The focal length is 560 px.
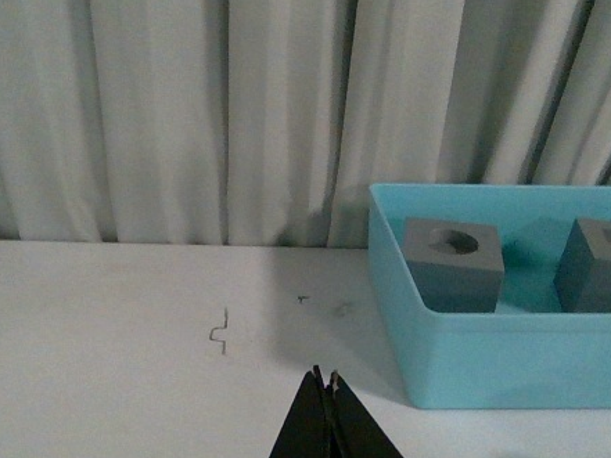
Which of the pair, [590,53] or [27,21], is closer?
[27,21]

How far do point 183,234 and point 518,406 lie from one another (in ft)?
1.33

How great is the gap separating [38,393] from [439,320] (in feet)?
1.08

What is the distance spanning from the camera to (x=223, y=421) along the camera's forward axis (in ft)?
1.40

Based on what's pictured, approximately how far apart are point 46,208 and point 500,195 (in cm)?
51.2

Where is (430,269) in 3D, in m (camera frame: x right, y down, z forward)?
(0.109, 0.036, 0.496)

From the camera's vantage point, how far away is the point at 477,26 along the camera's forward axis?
55.5 centimetres

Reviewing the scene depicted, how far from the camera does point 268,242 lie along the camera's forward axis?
0.67 meters

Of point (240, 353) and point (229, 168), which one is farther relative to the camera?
point (229, 168)

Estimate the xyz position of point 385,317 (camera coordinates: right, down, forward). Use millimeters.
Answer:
(76, 86, 536)

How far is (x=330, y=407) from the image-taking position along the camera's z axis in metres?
0.09

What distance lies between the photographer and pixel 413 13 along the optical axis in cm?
51.7

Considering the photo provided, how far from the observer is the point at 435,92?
22.36 inches

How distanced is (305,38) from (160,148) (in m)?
0.19

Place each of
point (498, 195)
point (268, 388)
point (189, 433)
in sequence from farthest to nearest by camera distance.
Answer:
1. point (498, 195)
2. point (268, 388)
3. point (189, 433)

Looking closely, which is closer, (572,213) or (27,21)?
(27,21)

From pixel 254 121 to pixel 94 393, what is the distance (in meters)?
0.31

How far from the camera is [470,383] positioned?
0.44m

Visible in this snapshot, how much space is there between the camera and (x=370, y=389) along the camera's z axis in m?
0.47

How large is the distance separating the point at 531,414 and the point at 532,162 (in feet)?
0.99

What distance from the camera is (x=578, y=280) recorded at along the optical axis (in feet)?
1.82

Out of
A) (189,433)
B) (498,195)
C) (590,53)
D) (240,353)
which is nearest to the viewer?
(189,433)

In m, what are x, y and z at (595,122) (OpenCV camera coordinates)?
(0.298, -0.109, 0.600)
